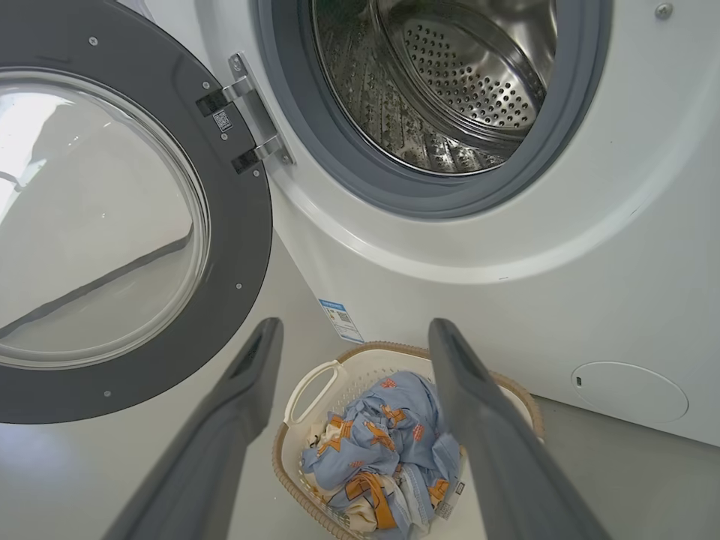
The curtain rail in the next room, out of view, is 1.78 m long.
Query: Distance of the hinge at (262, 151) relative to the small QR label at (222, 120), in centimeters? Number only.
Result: 5.7
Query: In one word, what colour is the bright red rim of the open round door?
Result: Gray
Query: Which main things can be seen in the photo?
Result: Washing machine, basket, clothes, gripper fingers
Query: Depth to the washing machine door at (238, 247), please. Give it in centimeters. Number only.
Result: 44.4
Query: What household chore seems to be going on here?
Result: Doing the laundry
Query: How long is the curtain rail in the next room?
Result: The curtain rail is 1.78 m long.
